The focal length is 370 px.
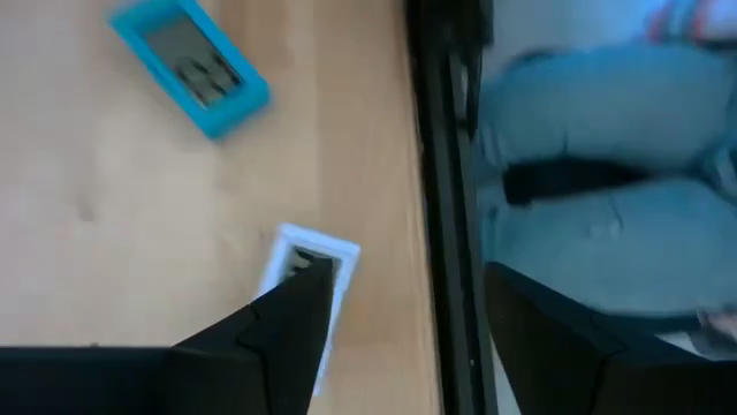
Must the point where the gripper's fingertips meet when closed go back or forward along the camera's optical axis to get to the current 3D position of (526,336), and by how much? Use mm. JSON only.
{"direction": "back", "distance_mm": 29}

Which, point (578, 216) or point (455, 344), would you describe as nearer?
point (455, 344)

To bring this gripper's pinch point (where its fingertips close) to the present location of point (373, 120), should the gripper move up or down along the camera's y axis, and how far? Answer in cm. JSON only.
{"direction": "up", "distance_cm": 6.5}

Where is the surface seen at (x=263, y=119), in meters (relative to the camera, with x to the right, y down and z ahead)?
(-0.052, -0.044, 0.177)

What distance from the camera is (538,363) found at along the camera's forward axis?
77mm

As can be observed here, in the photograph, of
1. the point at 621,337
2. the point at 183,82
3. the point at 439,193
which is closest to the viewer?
the point at 621,337

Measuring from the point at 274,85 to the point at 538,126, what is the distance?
1.420ft

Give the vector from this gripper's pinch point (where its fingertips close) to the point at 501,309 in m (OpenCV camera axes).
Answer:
(0.022, 0.005, -0.017)

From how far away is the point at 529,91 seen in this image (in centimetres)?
50.8

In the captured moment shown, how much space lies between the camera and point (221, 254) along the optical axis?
0.532 feet

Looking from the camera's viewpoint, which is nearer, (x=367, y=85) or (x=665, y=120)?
(x=367, y=85)

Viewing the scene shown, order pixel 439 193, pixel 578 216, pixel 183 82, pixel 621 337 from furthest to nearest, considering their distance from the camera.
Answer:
pixel 578 216 > pixel 439 193 > pixel 183 82 > pixel 621 337

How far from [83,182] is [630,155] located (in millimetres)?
619

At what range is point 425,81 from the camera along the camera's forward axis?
198mm

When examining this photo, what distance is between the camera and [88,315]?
0.148 metres

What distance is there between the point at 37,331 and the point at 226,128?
10.8 cm

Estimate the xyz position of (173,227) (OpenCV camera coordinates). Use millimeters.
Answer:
(-86, 7, 160)

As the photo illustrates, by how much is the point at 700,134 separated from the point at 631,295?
24.1cm

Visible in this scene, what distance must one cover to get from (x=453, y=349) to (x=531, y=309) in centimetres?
10.7

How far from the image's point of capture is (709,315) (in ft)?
1.706

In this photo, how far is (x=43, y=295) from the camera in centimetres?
14.6

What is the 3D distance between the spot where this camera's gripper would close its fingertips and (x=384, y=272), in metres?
0.068

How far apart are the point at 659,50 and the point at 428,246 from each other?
0.542 meters

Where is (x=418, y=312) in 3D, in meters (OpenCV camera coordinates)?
(0.022, 0.048, 0.178)

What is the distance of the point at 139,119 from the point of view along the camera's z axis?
0.165 meters

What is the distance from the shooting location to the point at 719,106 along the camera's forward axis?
0.492 meters

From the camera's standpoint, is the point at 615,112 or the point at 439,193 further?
the point at 615,112
